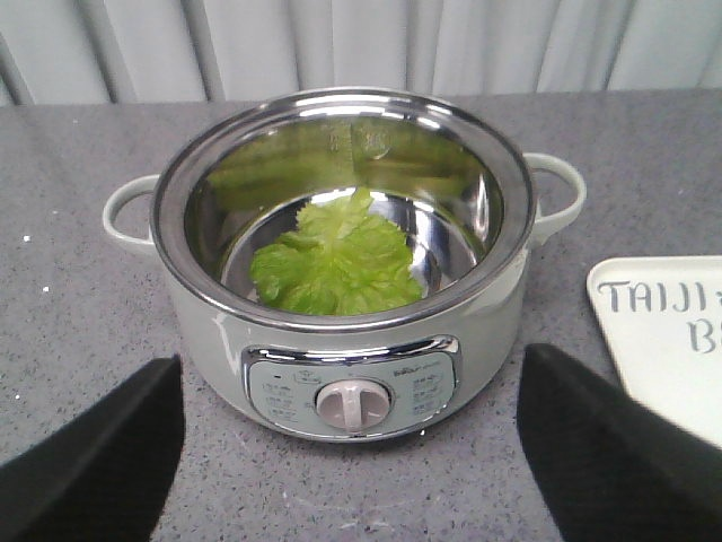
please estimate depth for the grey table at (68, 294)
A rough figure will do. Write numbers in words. Forty-eight centimetres.
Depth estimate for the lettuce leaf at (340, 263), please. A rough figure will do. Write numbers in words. Thirty-nine centimetres.
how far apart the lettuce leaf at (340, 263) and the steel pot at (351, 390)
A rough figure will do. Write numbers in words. Twelve centimetres.
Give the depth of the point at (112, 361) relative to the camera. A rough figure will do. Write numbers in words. Forty-three centimetres.
